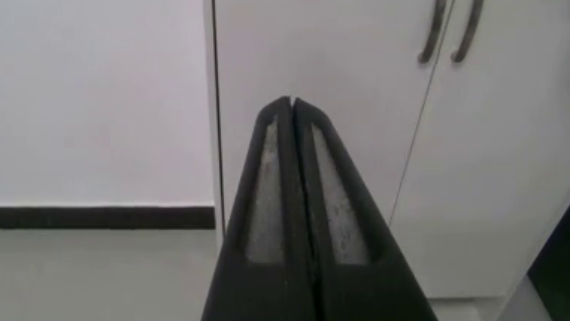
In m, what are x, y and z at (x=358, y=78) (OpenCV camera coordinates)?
(0.070, -0.080, 0.481)

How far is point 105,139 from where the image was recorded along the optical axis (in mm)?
808

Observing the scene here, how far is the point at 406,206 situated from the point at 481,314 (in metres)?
0.358

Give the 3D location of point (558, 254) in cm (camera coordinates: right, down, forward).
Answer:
(44.7, 15.3, 84.8)

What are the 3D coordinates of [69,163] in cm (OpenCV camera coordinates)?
(-37.8, 0.5, 83.7)

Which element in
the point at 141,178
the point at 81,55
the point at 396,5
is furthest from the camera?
the point at 141,178

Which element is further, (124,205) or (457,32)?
(124,205)

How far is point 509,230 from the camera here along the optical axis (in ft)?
2.195

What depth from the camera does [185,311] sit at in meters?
0.850

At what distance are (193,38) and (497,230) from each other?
48.9 centimetres

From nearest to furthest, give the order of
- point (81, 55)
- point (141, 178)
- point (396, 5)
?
point (396, 5) → point (81, 55) → point (141, 178)

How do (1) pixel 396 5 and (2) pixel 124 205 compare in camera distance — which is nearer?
(1) pixel 396 5

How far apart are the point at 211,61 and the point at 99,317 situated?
584 millimetres

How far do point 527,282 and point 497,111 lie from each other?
20.99 inches

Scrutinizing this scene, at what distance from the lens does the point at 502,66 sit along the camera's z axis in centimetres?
48.8

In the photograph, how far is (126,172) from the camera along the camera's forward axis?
2.824 feet

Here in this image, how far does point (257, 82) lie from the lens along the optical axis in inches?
18.44

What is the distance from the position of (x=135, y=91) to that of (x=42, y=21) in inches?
6.46

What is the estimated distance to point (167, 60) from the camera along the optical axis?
0.717 m

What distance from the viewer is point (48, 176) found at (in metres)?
0.855

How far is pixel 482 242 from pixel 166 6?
0.536 m

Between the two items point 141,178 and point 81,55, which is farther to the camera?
point 141,178

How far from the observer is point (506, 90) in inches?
20.04
